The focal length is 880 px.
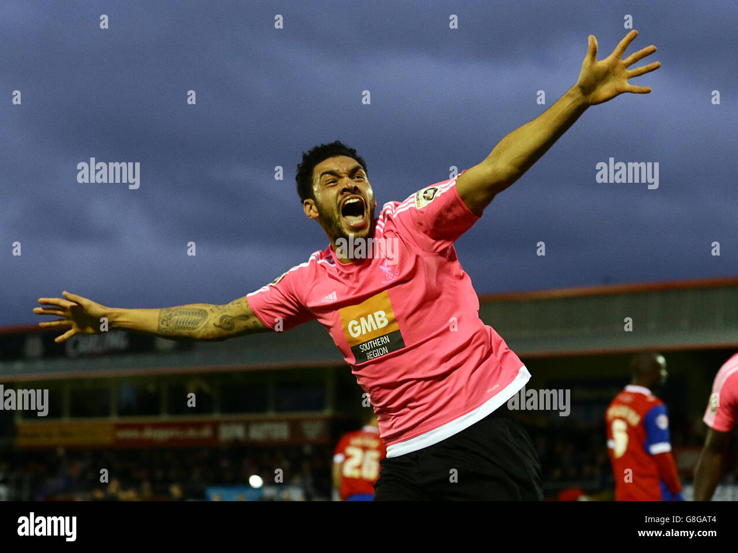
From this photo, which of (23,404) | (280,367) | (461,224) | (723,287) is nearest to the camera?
(461,224)

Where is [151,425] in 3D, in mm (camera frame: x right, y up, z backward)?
(-7837, -5368, -31638)

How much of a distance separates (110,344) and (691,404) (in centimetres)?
1994

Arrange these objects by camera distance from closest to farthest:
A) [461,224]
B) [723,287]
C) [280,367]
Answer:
[461,224] → [723,287] → [280,367]

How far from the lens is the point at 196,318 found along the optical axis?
5458mm

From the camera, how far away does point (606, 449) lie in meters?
22.7

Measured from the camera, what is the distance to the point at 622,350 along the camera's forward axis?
24.2 metres

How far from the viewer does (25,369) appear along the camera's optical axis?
33064mm

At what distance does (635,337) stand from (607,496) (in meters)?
11.2

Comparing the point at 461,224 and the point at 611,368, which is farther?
the point at 611,368

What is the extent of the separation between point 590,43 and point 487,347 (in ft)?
5.30

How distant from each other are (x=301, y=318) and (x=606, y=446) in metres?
19.1

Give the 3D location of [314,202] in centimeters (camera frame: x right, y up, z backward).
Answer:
(-32, 43, -510)

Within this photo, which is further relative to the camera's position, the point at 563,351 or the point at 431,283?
the point at 563,351

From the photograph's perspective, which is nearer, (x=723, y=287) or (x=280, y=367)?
(x=723, y=287)

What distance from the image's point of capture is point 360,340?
15.2 feet

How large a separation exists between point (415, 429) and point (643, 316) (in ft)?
70.0

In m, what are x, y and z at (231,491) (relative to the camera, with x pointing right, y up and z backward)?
(-3.73, -5.82, -23.79)

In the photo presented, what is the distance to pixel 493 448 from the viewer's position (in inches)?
176

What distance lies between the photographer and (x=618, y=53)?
416 cm

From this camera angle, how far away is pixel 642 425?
8749 millimetres

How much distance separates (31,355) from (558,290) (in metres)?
19.8

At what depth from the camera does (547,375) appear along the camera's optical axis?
1073 inches
